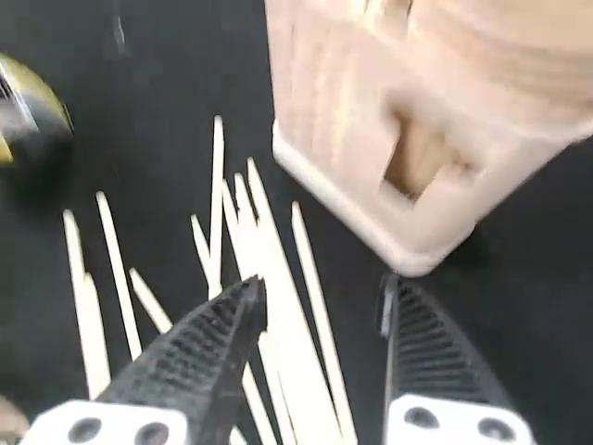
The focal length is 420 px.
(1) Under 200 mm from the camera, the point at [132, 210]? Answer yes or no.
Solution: no
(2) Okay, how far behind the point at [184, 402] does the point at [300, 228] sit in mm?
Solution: Estimated 188 mm.
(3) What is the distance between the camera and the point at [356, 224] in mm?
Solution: Around 270 mm.
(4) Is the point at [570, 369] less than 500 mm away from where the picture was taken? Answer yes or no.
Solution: yes
